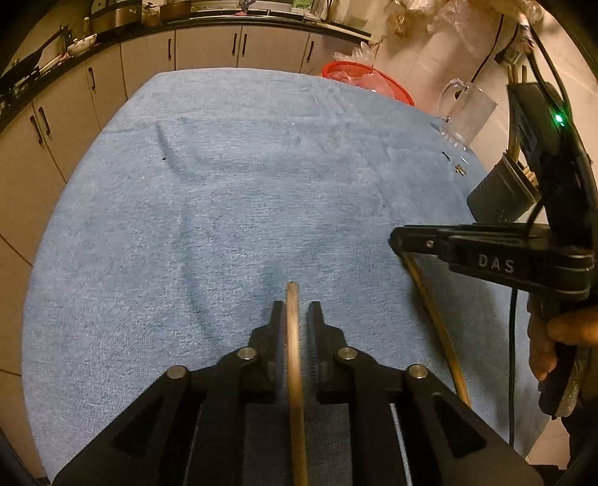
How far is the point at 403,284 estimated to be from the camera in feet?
0.52

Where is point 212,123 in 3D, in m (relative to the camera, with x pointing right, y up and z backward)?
(-0.090, 0.132, -0.205)

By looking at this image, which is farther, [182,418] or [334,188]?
[334,188]

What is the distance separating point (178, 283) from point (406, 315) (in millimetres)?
151

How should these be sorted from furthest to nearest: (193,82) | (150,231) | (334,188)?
1. (193,82)
2. (334,188)
3. (150,231)

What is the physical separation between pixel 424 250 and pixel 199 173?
0.594 ft

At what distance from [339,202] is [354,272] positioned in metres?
0.06

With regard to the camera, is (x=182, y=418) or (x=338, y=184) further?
(x=338, y=184)

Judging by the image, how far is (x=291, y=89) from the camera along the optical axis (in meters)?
0.29

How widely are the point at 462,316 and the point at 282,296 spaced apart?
15.6 cm

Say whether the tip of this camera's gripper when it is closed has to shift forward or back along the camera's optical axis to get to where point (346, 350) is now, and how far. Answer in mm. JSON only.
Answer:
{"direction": "back", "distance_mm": 50}

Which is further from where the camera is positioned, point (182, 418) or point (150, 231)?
point (150, 231)

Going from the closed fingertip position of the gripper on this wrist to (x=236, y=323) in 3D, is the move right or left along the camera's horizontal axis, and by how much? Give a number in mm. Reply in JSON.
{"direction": "left", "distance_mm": 34}

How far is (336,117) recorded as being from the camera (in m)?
0.27

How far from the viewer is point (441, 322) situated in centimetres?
14.4

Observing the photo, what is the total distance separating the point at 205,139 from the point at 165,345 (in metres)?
0.18

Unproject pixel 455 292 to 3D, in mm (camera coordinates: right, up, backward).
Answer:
(138, -38, -166)

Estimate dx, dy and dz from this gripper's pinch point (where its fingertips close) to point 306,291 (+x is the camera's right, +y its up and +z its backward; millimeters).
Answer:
(5, 9, -8)

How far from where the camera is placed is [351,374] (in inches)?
2.79

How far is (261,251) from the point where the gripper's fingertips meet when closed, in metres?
0.04

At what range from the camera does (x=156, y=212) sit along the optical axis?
14.0 cm

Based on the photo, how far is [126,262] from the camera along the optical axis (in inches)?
4.64

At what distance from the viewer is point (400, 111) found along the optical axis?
0.36 meters

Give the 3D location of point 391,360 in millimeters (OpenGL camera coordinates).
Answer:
(60, -71, -126)

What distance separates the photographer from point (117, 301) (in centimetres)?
10.5

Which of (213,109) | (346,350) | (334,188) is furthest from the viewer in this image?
(213,109)

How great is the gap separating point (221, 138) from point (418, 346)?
24.2cm
